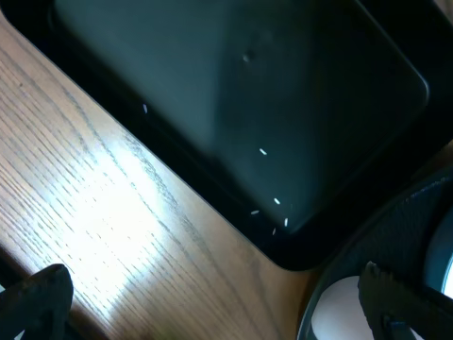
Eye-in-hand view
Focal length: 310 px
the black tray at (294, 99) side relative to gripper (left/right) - right
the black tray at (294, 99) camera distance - 23.1 cm
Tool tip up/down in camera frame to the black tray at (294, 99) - up
